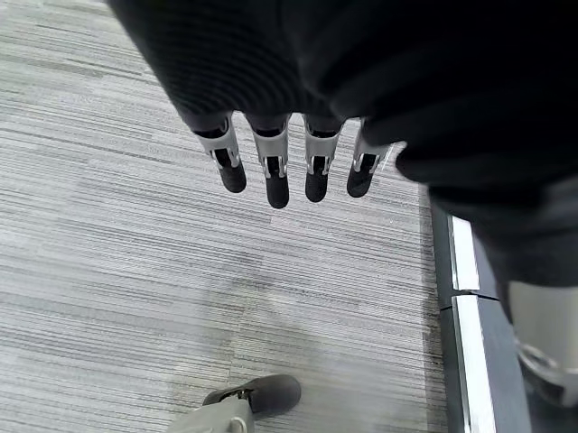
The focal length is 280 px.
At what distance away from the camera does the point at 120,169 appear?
597 mm

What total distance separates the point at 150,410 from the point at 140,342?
0.364 feet

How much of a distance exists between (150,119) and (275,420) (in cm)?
67.3

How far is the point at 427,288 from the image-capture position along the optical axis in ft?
1.939

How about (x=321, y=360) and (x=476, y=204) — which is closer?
(x=476, y=204)

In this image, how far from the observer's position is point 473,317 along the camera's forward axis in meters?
0.434

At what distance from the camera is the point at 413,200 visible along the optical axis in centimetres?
66.9

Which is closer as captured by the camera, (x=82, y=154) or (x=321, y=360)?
(x=321, y=360)

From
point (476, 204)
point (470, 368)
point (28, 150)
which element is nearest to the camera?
point (476, 204)

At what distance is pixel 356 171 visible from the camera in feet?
0.497

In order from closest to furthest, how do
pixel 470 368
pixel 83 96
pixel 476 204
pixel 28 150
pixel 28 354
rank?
pixel 476 204
pixel 470 368
pixel 28 354
pixel 28 150
pixel 83 96

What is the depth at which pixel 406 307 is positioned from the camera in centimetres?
57.3

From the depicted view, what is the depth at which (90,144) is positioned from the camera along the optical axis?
610mm

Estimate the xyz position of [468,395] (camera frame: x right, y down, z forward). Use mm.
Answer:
(242, 228, 396)

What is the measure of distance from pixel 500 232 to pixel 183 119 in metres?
0.101

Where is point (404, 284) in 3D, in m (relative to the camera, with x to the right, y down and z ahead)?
(0.227, 0.108, 0.590)

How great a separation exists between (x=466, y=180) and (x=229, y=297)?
522mm

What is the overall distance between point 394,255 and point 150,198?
1.725 ft

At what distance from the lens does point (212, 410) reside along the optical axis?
367 millimetres

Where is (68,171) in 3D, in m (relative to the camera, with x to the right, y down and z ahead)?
(-0.466, -0.125, 0.582)

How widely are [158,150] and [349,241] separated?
0.463 meters

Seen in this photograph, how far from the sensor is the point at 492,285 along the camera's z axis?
463mm

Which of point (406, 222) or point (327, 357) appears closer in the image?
point (327, 357)
